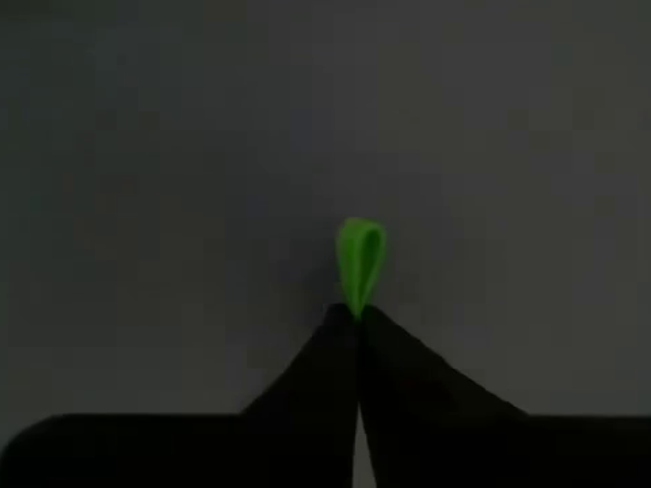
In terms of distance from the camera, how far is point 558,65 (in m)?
0.11

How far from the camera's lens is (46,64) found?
0.09 m

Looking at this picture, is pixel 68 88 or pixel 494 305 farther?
pixel 494 305

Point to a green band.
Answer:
[360, 265]

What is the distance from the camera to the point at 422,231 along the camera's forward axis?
115 mm

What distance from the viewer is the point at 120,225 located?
0.346ft

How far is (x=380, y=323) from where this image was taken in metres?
0.09

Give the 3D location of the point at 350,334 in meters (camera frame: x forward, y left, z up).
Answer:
(0.086, -0.005, -0.018)

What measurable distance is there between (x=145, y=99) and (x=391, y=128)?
0.06 m

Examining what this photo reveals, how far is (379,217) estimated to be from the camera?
0.370 ft

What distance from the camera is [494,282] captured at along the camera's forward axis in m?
0.12

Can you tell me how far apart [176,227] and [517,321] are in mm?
97

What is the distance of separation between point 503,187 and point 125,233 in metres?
0.10

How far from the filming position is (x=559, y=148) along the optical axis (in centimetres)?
11.3

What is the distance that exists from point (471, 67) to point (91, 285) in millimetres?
107

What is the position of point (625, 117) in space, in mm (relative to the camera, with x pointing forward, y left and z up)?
(112, -76, 32)

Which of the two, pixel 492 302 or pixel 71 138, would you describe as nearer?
pixel 71 138
